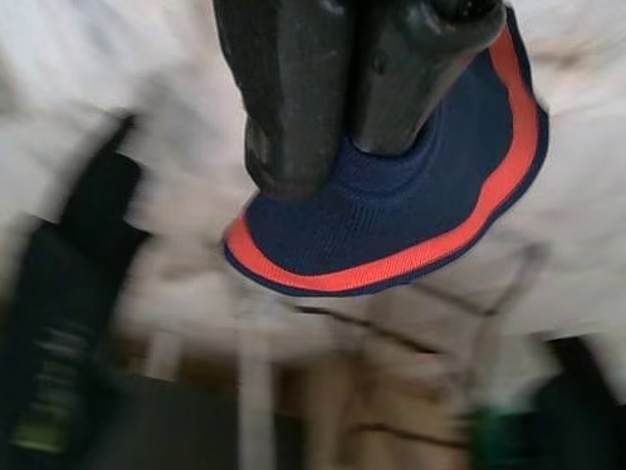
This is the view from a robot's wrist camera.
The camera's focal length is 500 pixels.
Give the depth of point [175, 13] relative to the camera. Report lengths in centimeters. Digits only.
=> 86.1
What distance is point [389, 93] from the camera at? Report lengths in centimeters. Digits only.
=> 6.6
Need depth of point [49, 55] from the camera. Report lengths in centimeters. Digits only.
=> 92.4
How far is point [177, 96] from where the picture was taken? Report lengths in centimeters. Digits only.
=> 98.6
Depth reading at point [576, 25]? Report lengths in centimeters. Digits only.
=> 86.6
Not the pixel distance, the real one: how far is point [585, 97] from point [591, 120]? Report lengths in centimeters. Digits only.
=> 6.6
